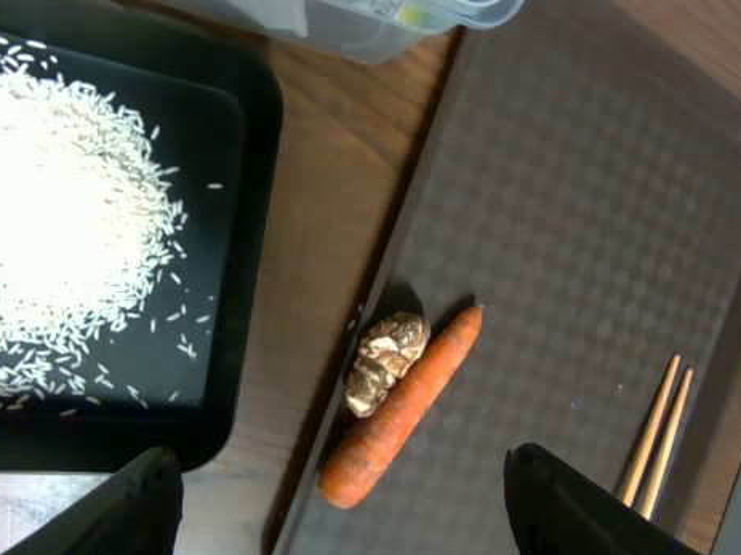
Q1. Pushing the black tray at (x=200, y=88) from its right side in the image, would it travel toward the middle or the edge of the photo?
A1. the edge

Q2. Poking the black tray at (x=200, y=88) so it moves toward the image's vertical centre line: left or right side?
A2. left

